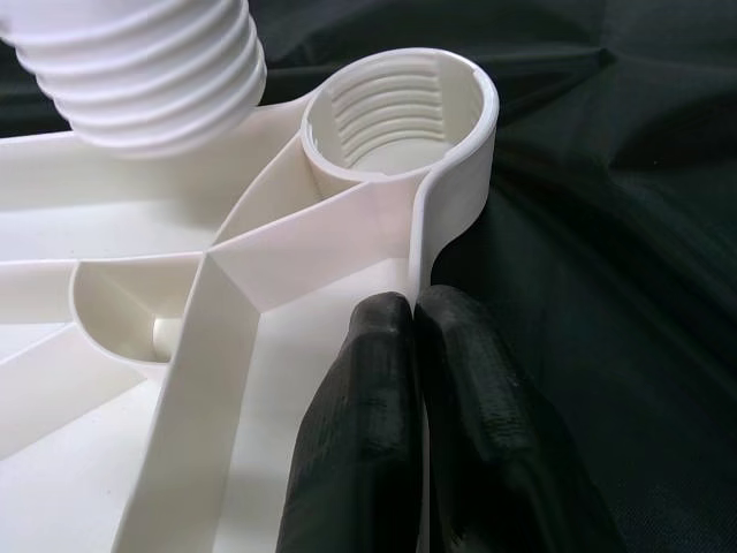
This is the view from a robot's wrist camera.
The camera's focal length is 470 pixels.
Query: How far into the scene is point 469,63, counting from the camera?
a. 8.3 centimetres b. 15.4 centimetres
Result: b. 15.4 centimetres
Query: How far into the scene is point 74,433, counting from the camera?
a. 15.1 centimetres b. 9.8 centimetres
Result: a. 15.1 centimetres
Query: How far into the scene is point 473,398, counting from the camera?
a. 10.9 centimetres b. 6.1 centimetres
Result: b. 6.1 centimetres
